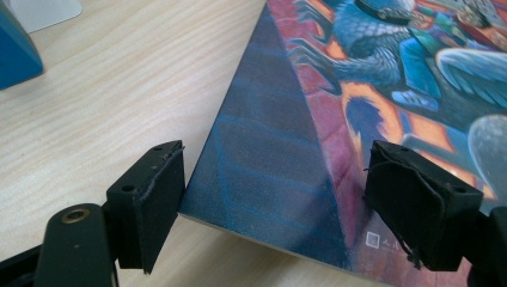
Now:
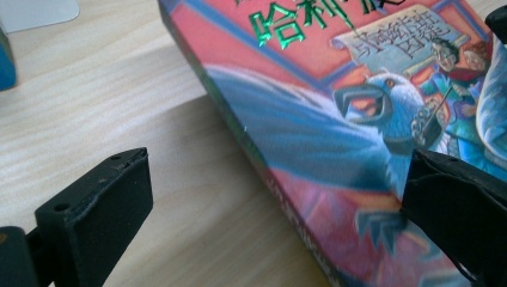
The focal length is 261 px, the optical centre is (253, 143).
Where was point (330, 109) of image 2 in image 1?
moved
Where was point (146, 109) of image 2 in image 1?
[152, 77]
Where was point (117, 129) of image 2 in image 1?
[131, 95]
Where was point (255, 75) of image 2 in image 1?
moved
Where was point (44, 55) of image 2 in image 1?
[61, 46]
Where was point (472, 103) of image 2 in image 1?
moved
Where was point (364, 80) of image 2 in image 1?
moved
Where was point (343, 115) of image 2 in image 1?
moved
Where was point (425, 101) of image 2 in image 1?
moved
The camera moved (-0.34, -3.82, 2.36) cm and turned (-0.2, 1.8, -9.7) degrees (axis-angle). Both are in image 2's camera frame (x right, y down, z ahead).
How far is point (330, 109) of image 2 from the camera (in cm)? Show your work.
In image 1: it moved, so can't triangulate
Estimated depth: about 11.0 cm
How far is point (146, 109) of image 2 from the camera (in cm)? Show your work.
In image 1: (152, 77)
Lens distortion: small
Without the rotation = (152, 77) rotated by (0.2, -1.8, 9.7) degrees = (155, 58)
Disparity in y = 58 - 109 = -51 px
Pixels from centre = 58 - 143 = -85 px
Depth = (focal length * move down - pixels from centre * move ahead) / disparity = (261 * (-3.82) - (-85) * 2.36) / (-51) = (-997.02 - (-200.6)) / (-51) = -796.42 / (-51) = 15.6 cm
